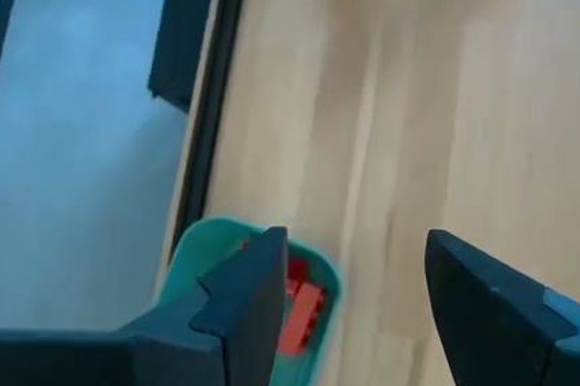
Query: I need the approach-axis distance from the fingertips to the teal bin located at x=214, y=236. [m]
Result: 0.260
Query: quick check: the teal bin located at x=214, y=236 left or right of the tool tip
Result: left
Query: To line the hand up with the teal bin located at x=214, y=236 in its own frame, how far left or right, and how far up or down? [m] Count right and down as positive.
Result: [-0.104, 0.136]
